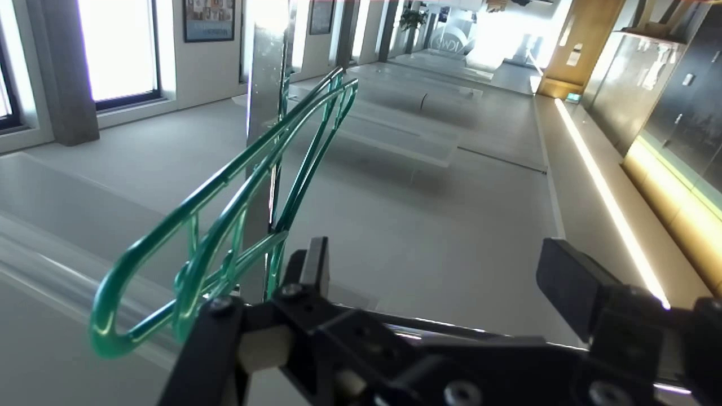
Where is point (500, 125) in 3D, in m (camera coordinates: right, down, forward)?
(2.443, -1.296, 6.489)

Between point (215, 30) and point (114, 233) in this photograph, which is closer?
point (114, 233)

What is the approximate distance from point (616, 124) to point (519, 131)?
2.118m

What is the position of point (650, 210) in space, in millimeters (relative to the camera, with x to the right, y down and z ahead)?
(3165, 87, 4139)

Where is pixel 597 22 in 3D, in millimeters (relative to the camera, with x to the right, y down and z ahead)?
(4507, -3364, 7202)

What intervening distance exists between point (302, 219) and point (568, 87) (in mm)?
7209

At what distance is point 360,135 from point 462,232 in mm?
1288

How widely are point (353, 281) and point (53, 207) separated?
1611 mm

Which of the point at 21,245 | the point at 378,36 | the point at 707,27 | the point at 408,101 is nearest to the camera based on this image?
the point at 21,245

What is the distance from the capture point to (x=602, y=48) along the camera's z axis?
7370 mm

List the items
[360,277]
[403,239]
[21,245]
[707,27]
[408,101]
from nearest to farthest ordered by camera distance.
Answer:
[21,245]
[360,277]
[403,239]
[707,27]
[408,101]

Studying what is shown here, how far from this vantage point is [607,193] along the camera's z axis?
14.521 feet

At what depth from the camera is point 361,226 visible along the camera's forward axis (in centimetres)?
302.8

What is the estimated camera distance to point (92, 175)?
300.7cm

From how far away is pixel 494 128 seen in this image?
6.201 meters

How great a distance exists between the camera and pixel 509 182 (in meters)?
4.329

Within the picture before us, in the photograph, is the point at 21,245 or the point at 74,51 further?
the point at 74,51

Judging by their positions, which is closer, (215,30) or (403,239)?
(403,239)

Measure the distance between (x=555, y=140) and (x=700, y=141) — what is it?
249.0 cm

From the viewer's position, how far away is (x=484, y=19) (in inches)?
284.19

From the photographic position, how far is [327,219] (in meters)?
3.026

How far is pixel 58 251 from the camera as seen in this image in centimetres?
157.6

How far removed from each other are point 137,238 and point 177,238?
0.162 m
